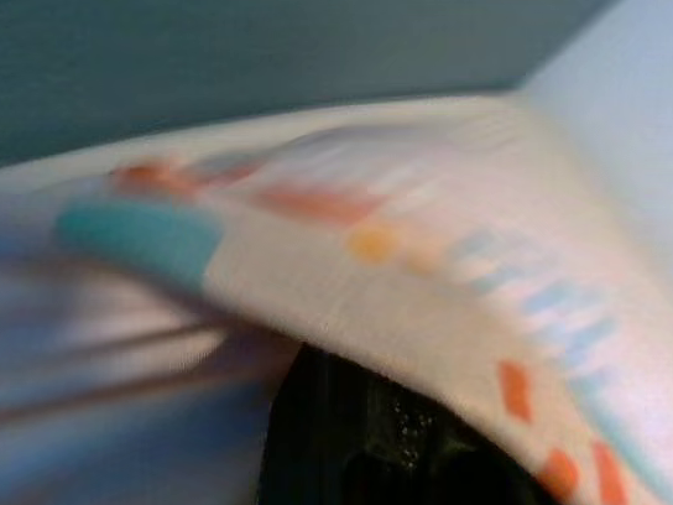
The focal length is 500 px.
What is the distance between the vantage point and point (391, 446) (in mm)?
64

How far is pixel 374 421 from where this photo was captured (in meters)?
0.064

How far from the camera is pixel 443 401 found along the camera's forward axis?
7.0 centimetres

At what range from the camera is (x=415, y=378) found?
0.072m

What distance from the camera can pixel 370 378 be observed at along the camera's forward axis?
6.8 centimetres

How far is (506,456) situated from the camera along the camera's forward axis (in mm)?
67

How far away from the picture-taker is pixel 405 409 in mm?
67

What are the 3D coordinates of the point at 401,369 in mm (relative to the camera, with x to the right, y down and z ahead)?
(9, 17, 73)

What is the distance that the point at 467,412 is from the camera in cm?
6.9

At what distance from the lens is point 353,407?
0.066 meters
